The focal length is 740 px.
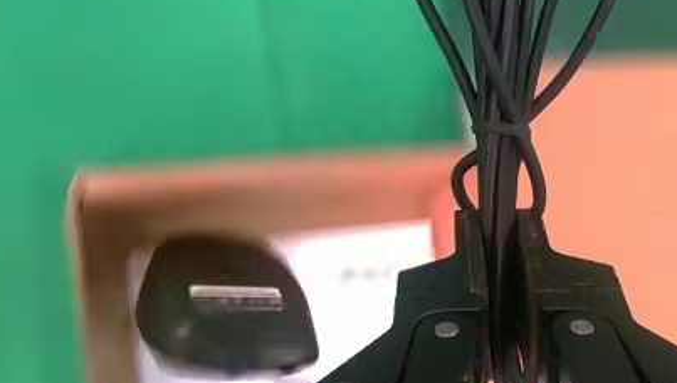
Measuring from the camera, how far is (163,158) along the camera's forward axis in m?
0.352

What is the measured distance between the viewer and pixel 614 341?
0.103 meters

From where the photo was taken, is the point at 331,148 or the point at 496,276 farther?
the point at 331,148

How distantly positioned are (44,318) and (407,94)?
8.00 inches

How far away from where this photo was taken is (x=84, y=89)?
34.9 centimetres

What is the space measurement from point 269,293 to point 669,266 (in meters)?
0.220

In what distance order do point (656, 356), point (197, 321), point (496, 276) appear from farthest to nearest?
point (197, 321)
point (496, 276)
point (656, 356)

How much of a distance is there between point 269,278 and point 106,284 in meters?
0.066

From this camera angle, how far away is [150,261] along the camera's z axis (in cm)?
33.0

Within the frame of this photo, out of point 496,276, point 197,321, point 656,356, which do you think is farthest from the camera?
point 197,321

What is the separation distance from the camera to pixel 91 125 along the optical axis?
34.6 centimetres

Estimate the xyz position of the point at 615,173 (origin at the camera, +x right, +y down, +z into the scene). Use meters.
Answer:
(0.151, -0.010, 0.383)

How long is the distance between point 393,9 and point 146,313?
0.207m

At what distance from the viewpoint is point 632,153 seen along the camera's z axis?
392 mm

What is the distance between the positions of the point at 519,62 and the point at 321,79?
252mm

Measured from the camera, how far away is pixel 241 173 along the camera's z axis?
326 millimetres

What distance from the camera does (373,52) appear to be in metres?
0.396

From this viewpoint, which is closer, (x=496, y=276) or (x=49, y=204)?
(x=496, y=276)

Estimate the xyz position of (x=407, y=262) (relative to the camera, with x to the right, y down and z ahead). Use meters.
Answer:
(0.037, 0.037, 0.380)

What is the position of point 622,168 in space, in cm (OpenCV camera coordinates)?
(15.6, -1.3, 38.7)

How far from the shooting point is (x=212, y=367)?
1.019 feet

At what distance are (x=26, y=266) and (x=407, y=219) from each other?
0.177 metres

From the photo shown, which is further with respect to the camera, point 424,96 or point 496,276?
point 424,96
